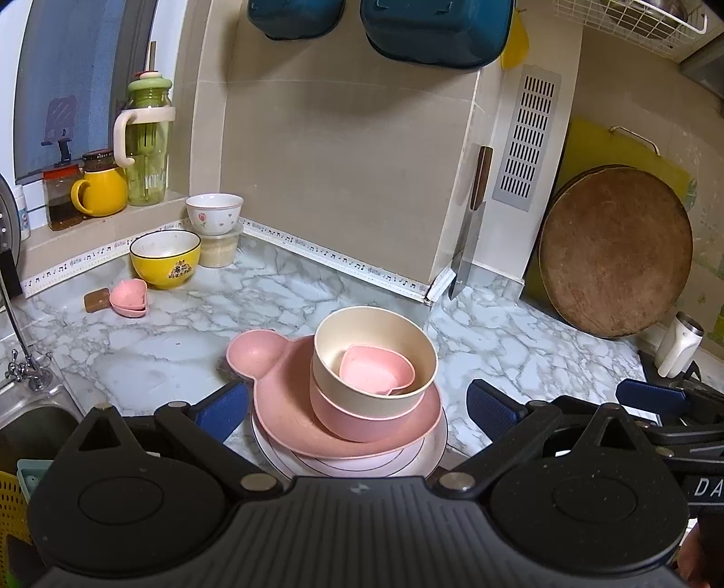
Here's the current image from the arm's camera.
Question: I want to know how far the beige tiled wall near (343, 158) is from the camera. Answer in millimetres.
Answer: 499mm

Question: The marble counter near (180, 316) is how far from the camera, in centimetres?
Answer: 46.6cm

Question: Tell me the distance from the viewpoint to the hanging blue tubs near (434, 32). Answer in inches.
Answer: 11.8in

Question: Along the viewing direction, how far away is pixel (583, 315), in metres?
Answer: 0.620m

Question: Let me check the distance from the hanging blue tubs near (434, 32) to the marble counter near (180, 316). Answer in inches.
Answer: 20.6in

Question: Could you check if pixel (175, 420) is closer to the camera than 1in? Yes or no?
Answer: no

